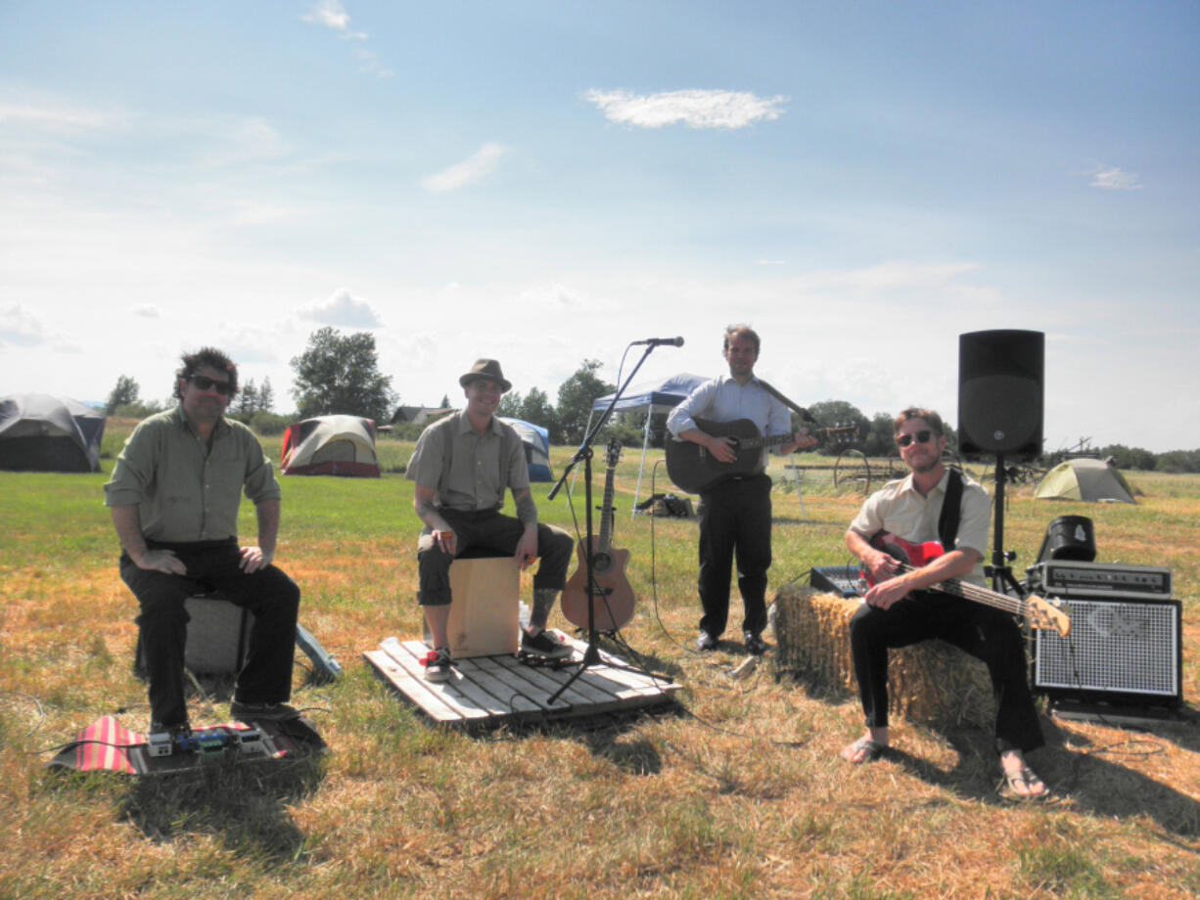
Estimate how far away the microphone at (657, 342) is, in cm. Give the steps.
Opposite edges: (630, 342), (684, 342)
Actual span parallel to the image plane ≈ 26.7 cm
Apparent span = 684 − 630 = 54 px
Focal length ≈ 840 px
Depth = focal length × actual span / apparent span = 840 × 26.7 / 54 = 415.3 cm
